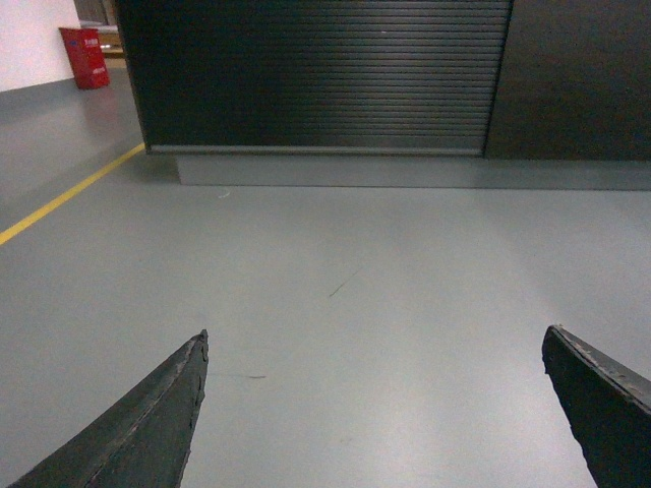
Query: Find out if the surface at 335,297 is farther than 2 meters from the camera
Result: no
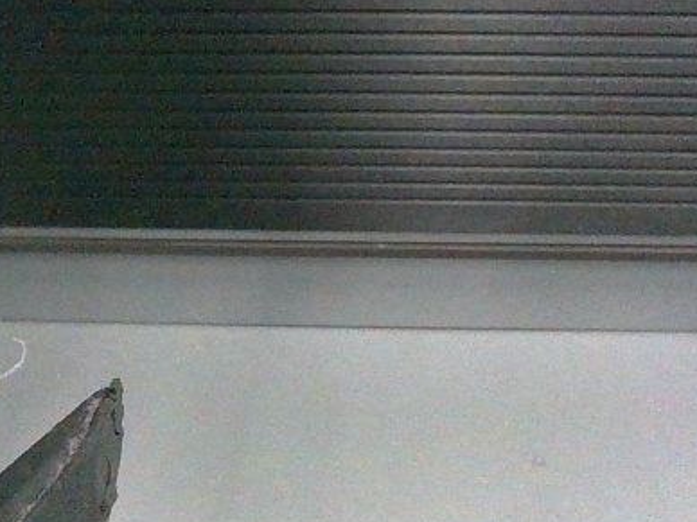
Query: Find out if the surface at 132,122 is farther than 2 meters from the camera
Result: no
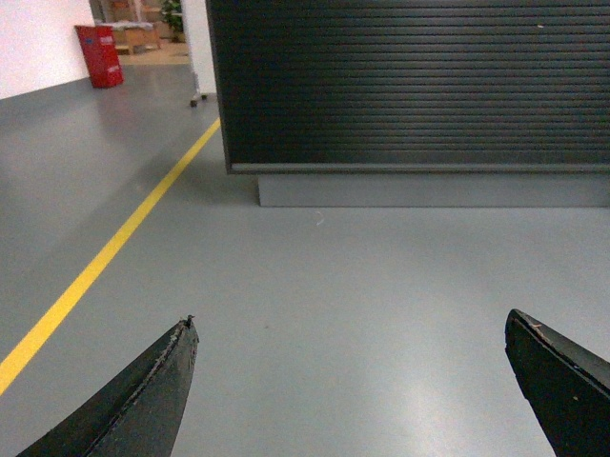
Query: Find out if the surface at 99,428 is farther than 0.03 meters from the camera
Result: yes
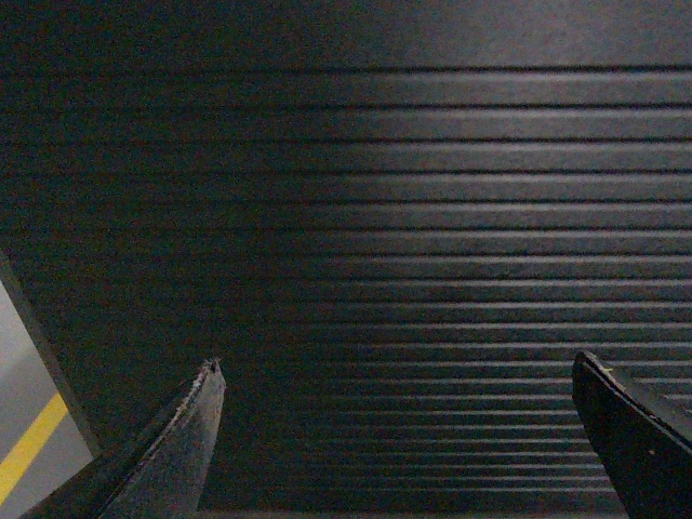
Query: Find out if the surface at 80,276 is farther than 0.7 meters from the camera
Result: no
